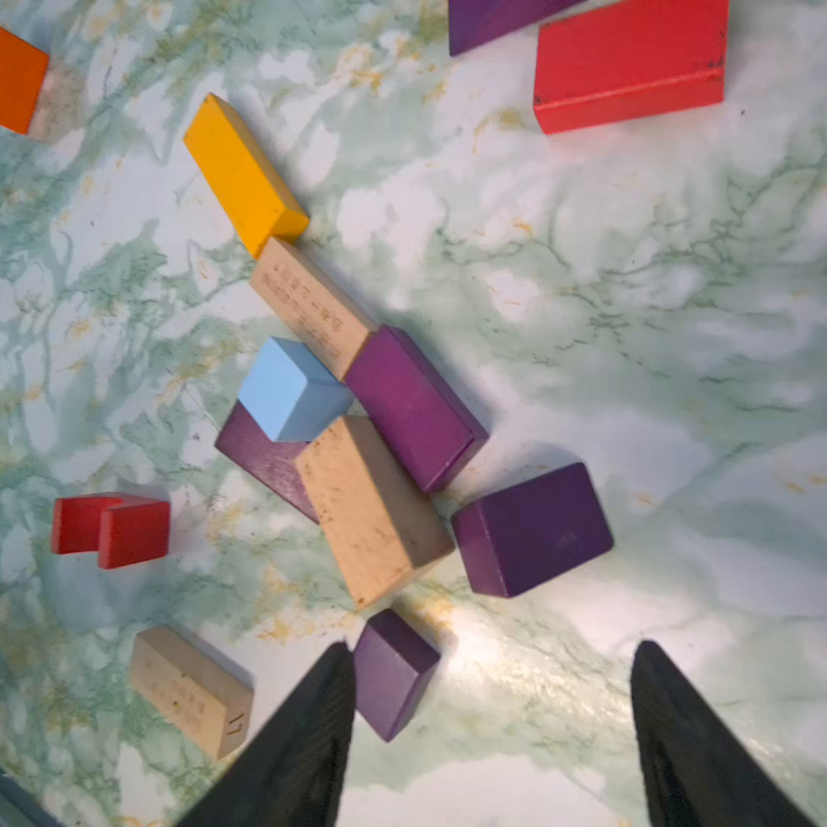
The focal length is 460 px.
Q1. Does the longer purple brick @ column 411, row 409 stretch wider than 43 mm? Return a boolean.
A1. False

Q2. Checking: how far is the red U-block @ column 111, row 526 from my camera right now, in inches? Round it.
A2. Roughly 9 in.

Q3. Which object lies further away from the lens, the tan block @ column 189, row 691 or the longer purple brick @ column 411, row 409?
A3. The tan block.

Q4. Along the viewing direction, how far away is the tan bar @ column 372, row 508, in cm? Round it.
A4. Roughly 16 cm.

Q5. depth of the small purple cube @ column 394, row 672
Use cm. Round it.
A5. Roughly 17 cm.

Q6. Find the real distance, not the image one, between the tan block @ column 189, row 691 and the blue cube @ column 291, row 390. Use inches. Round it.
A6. Roughly 6 in.

